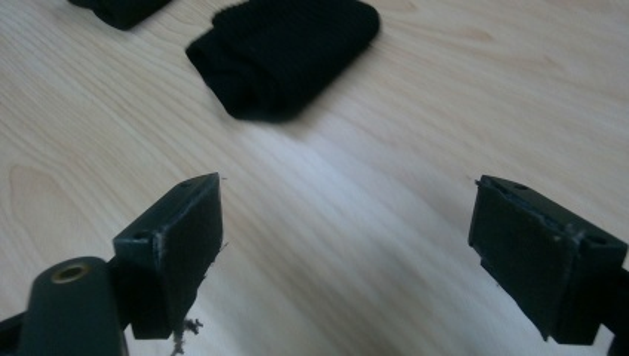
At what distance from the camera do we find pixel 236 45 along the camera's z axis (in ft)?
0.549

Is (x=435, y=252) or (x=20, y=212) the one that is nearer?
(x=435, y=252)

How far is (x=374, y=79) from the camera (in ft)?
0.577

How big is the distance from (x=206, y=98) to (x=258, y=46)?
4.1cm

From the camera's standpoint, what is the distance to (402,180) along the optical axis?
14.5 cm

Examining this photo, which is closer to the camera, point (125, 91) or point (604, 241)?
point (604, 241)

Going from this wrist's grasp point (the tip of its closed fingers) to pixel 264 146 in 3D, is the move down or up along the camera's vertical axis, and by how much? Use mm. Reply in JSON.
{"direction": "up", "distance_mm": 22}

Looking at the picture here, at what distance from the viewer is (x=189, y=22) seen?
21.3 cm

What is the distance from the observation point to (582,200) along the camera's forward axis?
0.134 meters

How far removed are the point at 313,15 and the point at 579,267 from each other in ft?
0.538

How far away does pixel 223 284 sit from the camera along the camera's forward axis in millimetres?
129

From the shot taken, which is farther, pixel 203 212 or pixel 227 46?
pixel 227 46

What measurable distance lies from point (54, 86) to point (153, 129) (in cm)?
8.1

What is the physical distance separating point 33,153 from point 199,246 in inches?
6.04

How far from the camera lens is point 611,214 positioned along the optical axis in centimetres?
13.1

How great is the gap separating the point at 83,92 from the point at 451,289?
0.220 m

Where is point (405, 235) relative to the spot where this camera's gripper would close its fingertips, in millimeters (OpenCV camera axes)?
(29, 17, 21)

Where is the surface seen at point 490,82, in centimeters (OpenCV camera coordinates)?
(9.3, -5.0, 16.9)

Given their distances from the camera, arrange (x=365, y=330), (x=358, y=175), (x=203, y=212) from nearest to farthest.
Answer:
(x=203, y=212), (x=365, y=330), (x=358, y=175)

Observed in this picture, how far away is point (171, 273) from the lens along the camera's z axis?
6.5cm

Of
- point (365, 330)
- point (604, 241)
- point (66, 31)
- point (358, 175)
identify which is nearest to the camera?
point (604, 241)

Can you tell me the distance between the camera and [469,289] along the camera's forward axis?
0.396 feet

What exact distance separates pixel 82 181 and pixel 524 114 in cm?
22.0

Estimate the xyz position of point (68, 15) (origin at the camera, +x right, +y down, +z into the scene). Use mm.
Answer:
(-175, -116, 228)

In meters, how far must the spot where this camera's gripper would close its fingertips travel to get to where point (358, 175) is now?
0.038

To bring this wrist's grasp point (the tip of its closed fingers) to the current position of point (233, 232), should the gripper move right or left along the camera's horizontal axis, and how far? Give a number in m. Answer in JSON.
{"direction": "left", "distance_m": 0.044}

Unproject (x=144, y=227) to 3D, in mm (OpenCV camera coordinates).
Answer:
(-33, 10, 63)
